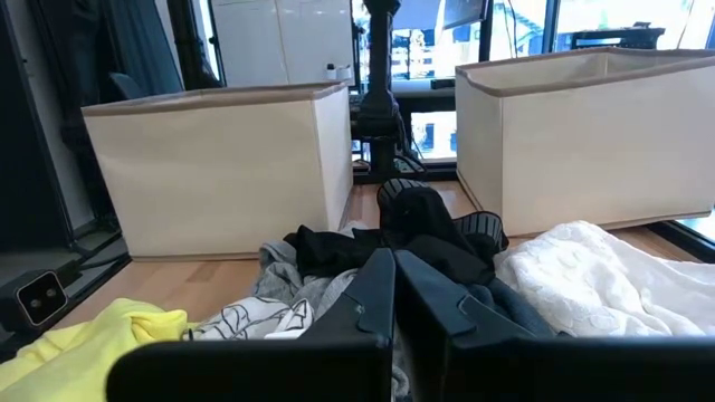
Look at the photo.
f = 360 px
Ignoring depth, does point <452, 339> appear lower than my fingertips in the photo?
Yes.

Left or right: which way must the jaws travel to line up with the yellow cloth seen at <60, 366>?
In this image, the yellow cloth seen at <60, 366> sits on the gripper's left.

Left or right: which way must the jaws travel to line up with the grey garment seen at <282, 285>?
In this image, the grey garment seen at <282, 285> sits on the gripper's left.

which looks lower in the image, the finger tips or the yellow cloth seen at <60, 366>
In the image, the yellow cloth seen at <60, 366> appears lower than the finger tips.

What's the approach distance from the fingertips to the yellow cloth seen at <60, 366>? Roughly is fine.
In the pointing direction, the distance still to close between the jaws and the yellow cloth seen at <60, 366> is 9 cm.

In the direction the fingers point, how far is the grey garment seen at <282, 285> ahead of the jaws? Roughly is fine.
To be level with the grey garment seen at <282, 285>, the gripper must still advance 20 cm.

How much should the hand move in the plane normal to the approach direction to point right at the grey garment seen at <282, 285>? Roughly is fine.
The in-plane displacement from the gripper axis to the grey garment seen at <282, 285> amounts to 9 cm to the left and 14 cm down.

